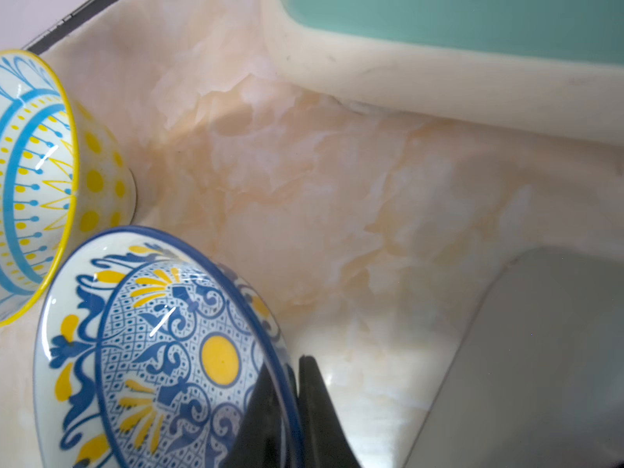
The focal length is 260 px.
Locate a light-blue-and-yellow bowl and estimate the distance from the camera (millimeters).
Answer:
(2,186), 141 millimeters

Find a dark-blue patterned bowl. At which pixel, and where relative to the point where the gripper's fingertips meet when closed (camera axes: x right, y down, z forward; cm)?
[168, 344], offset (-6.3, 0.2, 2.8)

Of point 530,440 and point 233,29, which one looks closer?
point 530,440

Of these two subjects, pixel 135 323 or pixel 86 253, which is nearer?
pixel 86 253

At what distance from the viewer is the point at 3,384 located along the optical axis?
0.604 feet

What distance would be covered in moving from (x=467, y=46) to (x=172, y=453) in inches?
7.17

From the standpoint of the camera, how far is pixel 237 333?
11.9cm

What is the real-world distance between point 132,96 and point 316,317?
16.9 centimetres

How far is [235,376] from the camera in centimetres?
12.2

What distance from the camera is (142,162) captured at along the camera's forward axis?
15.3 cm

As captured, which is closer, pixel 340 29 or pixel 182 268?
pixel 340 29

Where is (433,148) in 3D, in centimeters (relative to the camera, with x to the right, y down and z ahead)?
(5.0, -3.3, 11.4)

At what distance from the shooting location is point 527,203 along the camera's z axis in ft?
0.34

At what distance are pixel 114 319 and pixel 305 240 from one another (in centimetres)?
9.6

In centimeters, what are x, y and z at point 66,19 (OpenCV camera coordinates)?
(-18.6, -15.2, 17.9)

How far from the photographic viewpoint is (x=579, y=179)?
0.332 ft

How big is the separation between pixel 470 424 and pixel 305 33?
14.6cm

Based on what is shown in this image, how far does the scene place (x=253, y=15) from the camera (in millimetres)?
135

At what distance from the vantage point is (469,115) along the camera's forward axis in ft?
0.32
